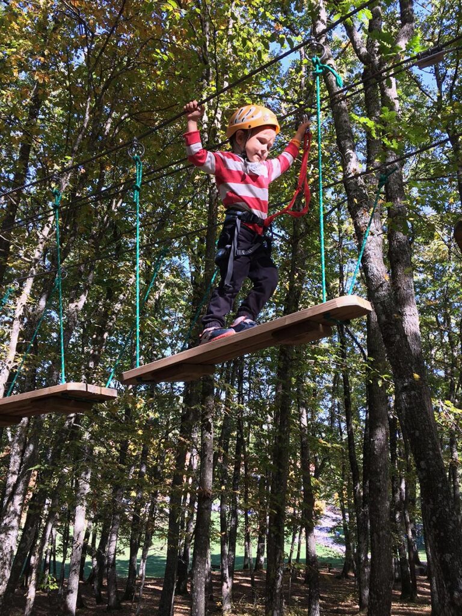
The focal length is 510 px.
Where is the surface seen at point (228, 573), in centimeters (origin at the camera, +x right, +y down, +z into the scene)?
(-6, 773, 1474)

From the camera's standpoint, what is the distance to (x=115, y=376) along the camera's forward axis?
43.3 ft

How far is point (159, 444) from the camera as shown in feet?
28.9

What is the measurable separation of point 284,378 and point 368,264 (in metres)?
4.82

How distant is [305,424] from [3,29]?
37.4ft

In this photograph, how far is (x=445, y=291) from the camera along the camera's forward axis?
1784 centimetres

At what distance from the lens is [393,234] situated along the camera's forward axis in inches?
256

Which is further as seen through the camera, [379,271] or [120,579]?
[120,579]

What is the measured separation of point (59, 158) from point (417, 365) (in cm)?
788

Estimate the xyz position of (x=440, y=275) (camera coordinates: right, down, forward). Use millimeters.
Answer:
(7518, -1176, 18156)

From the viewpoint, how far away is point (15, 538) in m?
8.42

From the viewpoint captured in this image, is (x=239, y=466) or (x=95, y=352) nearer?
(x=95, y=352)

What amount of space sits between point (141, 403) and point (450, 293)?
1278 cm

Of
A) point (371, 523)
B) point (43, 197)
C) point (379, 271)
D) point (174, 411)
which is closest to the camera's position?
point (379, 271)

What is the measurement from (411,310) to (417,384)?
1.12 metres

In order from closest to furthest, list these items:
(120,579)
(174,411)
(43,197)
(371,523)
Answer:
1. (371,523)
2. (43,197)
3. (174,411)
4. (120,579)

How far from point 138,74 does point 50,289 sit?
424 centimetres

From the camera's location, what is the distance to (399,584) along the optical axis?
861 inches

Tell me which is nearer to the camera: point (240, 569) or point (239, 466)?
point (239, 466)

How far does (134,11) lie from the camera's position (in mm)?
8250

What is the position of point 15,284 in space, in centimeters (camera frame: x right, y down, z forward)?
(-352, -39, 827)

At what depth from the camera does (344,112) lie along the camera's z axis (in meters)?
6.55

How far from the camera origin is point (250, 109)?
381cm
